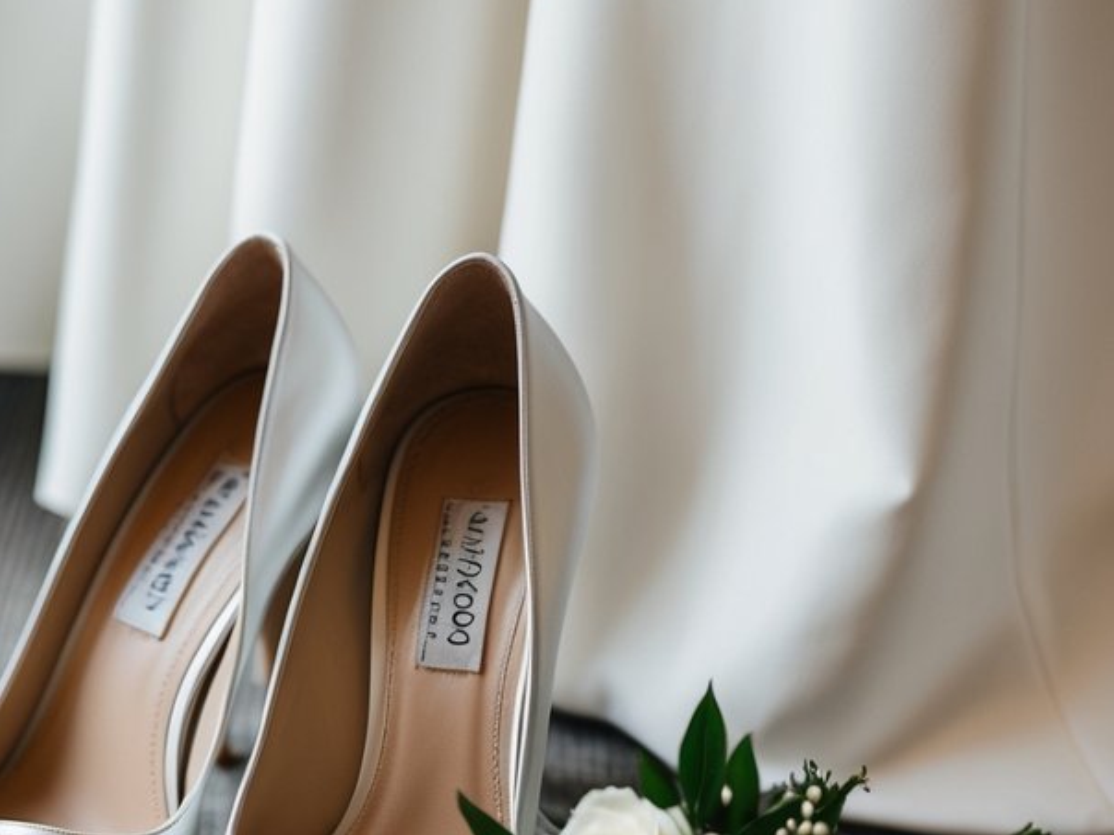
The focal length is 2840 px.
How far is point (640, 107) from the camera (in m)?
0.72
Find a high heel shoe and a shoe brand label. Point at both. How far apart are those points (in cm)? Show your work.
High heel shoe: pixel (393, 727), depth ≈ 70.2 cm
Shoe brand label: pixel (181, 550), depth ≈ 73.9 cm
Difference across the image ≈ 6.7 cm
Depth difference = 73.9 − 70.2 = 3.7 cm
Total distance = √(difference across the image² + depth difference²) = √(6.7² + 3.7²) = 7.7 cm
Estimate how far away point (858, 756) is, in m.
0.73
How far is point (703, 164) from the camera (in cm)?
72.0
